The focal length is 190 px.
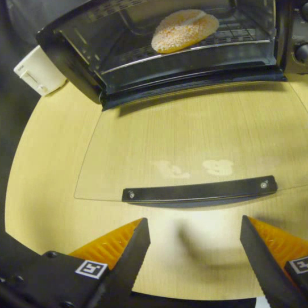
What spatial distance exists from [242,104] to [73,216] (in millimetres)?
300

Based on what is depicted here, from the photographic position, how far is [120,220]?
0.698 ft

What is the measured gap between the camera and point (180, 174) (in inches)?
8.18

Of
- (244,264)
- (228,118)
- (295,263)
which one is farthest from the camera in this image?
(228,118)

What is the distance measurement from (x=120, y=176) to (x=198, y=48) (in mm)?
208

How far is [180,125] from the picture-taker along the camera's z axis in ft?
0.774

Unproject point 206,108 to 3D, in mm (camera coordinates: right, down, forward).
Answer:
(68, -70, 234)

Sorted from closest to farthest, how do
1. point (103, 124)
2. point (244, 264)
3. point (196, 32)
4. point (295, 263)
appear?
1. point (295, 263)
2. point (244, 264)
3. point (196, 32)
4. point (103, 124)

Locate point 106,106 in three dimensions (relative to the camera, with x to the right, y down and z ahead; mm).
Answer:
(-72, -78, 265)

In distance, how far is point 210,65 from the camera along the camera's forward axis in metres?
0.213

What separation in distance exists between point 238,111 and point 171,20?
16.2cm

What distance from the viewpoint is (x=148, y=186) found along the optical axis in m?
0.217

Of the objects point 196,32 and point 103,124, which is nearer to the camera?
point 196,32

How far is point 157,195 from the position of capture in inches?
7.03

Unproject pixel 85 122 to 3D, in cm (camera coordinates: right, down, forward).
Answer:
(-12.8, -6.4, 32.2)

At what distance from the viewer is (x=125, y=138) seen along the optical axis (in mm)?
263

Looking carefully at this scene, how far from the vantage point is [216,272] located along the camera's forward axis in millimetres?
145

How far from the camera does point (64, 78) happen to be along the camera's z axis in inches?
16.89

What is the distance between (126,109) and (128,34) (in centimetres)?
20.8

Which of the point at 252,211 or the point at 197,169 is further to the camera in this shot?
the point at 197,169

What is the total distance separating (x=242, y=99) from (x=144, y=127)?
0.144 meters

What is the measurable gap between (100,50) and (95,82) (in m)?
0.065

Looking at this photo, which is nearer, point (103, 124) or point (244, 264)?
point (244, 264)
